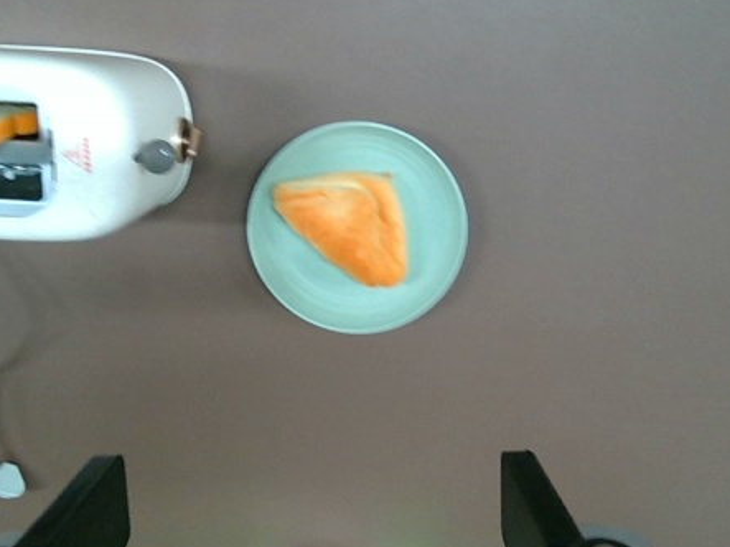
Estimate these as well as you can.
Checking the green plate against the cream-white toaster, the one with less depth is the cream-white toaster.
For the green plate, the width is 20.4 centimetres.
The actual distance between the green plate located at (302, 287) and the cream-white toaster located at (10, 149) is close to 27.8 centimetres.
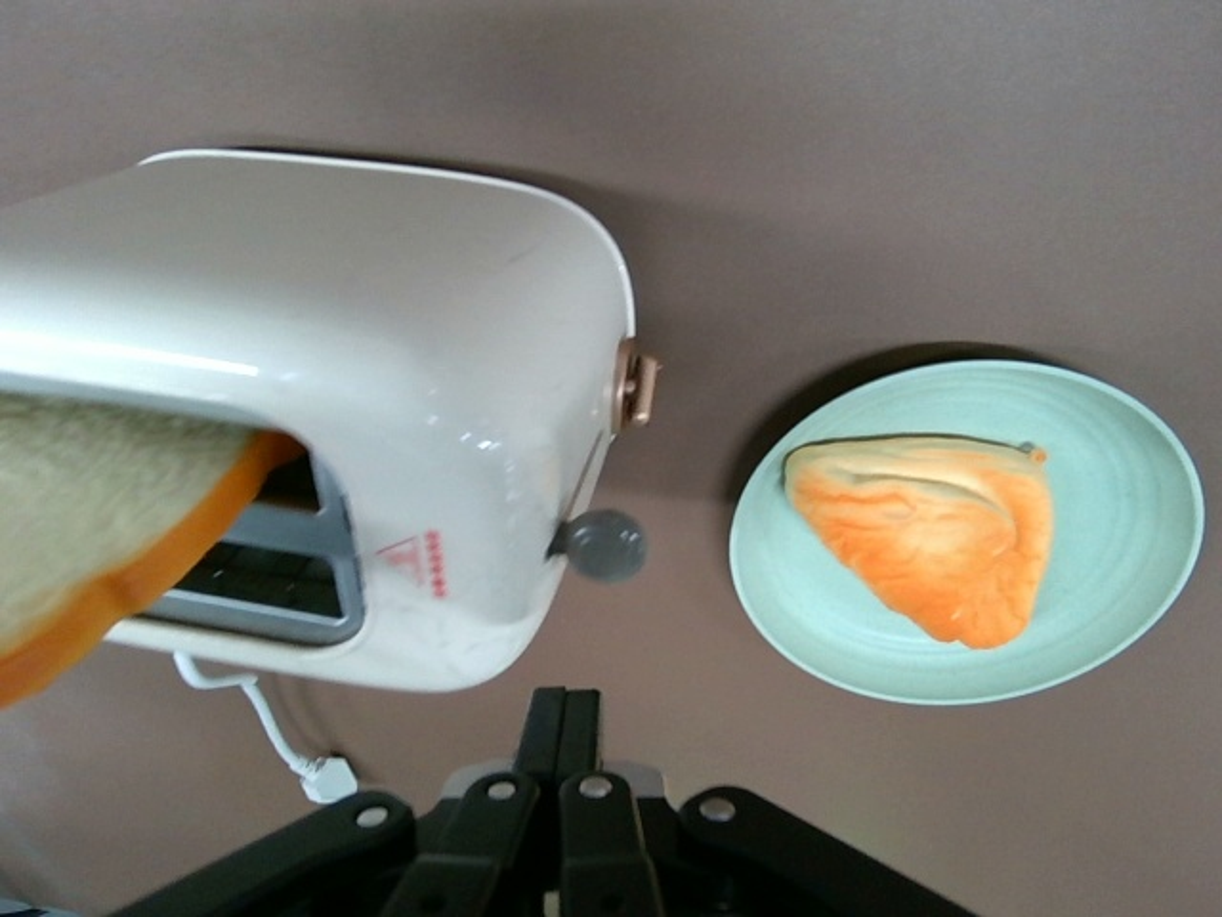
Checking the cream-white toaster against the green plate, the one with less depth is the cream-white toaster.
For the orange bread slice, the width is 9.8 centimetres.
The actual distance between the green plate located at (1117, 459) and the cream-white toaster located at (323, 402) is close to 31.7 centimetres.
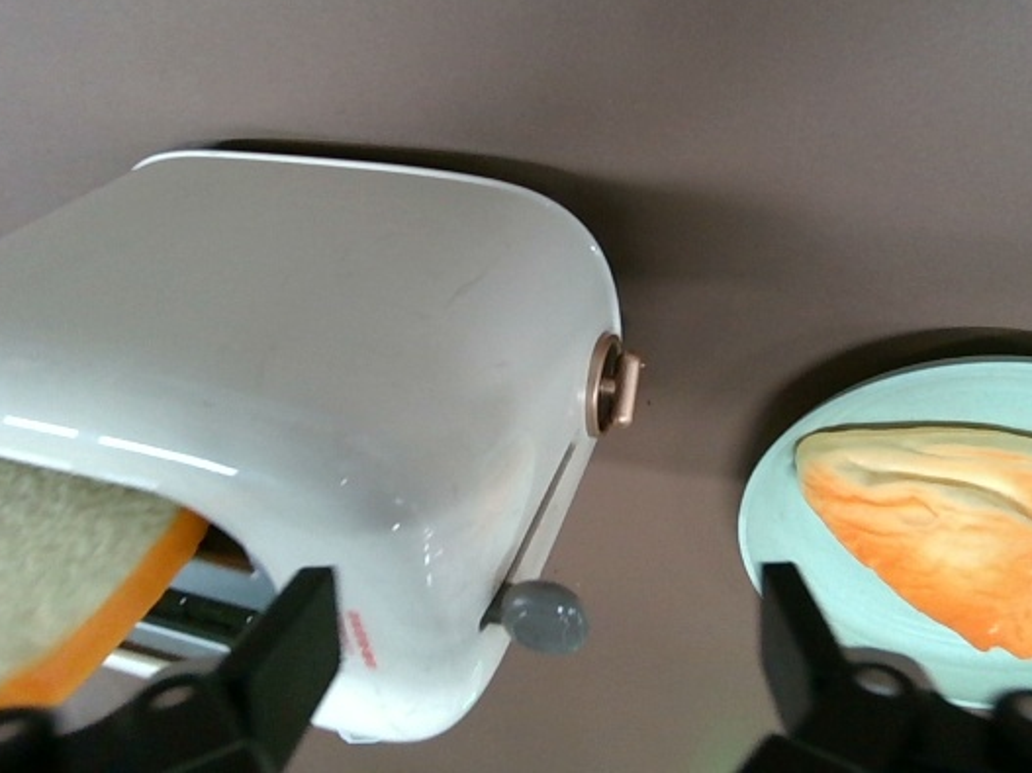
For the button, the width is 2.5 centimetres.
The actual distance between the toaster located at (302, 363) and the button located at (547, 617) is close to 9.1 centimetres.
